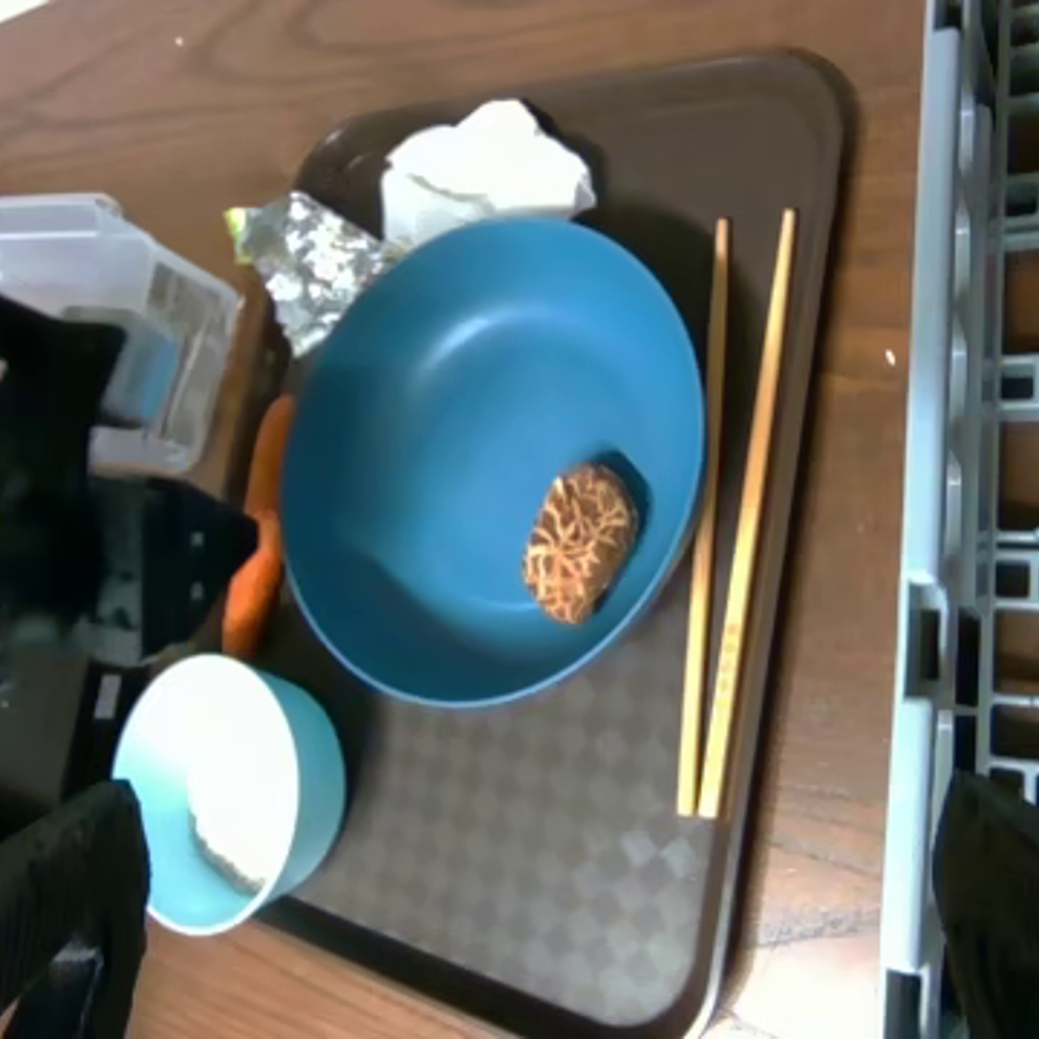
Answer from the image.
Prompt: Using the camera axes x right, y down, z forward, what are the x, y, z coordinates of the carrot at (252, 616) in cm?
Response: [-14.9, 5.1, 47.2]

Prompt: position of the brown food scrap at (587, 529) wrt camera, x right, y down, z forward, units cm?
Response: [1.5, 0.6, 37.4]

